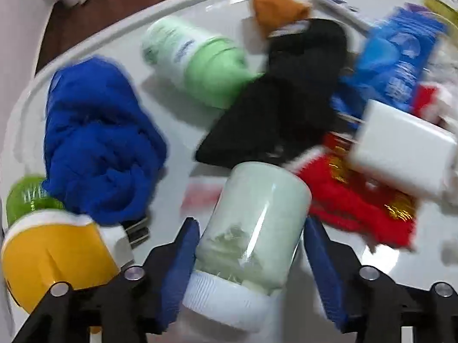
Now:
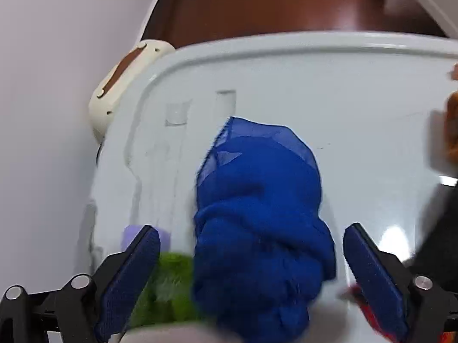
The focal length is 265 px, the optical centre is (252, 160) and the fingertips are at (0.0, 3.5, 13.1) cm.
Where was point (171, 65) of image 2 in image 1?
[40, 80]
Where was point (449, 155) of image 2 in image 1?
[260, 35]
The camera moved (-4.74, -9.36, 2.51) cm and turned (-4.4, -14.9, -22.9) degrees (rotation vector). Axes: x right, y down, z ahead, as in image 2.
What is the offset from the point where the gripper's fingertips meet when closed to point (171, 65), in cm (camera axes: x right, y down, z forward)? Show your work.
In image 1: (40, 80)
Lens distortion: too large to triangulate
Depth ~ 23.2 cm
Right of the camera ~ -7.7 cm
Down from the camera ~ -9.0 cm
From the fingertips = (right, down, depth) - fingertips = (-7.7, -9.0, 23.2) - (0.0, 3.5, 13.1) = (-7.7, -12.5, 10.1) cm
Would the fingertips close on that exact spot? no
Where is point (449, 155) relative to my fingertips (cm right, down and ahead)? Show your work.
In image 1: (260, 35)
Lens distortion: too large to triangulate
Depth ~ 15.2 cm
Right of the camera ~ 14.1 cm
Down from the camera ~ -0.3 cm
From the fingertips = (right, down, depth) - fingertips = (14.1, -0.3, 15.2) - (0.0, 3.5, 13.1) = (14.1, -3.8, 2.1) cm
Would the fingertips close on that exact spot? no
